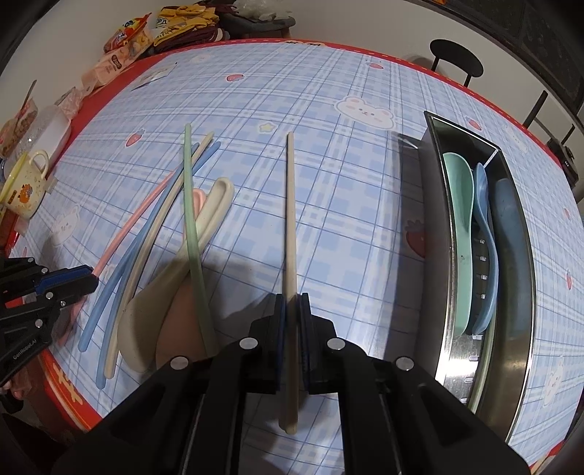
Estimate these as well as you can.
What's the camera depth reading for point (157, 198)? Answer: 16.7 cm
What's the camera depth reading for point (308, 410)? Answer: 10.4 cm
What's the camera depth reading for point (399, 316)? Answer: 12.4 cm
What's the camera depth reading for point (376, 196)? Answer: 15.9 cm
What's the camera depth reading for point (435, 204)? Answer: 12.8 cm
